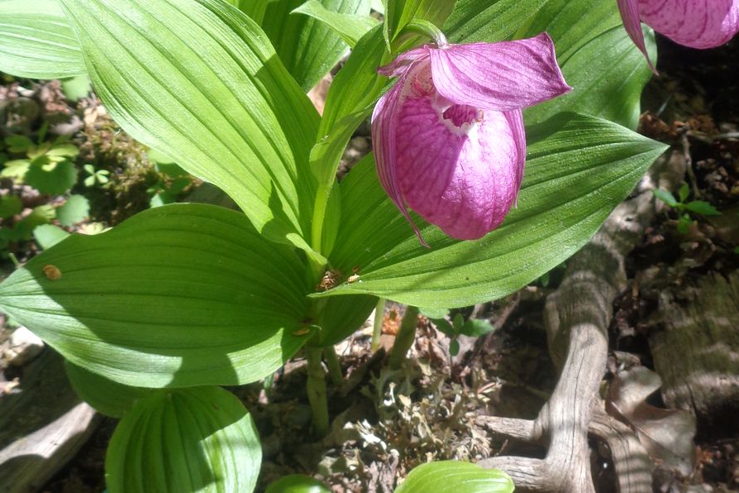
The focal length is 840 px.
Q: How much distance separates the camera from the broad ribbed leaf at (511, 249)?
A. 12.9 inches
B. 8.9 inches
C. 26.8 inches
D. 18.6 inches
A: A
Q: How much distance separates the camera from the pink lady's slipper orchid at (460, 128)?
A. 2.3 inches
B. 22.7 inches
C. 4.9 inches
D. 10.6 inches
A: D
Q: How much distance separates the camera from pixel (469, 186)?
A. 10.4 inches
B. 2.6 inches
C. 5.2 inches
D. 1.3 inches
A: A
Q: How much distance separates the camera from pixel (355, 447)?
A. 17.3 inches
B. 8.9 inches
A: A
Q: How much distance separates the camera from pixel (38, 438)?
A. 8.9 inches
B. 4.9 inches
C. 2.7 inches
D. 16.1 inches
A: D
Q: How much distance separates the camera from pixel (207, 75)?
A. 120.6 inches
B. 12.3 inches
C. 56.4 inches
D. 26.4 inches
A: B
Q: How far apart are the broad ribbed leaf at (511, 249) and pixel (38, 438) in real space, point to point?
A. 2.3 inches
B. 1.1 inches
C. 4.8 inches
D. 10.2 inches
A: D
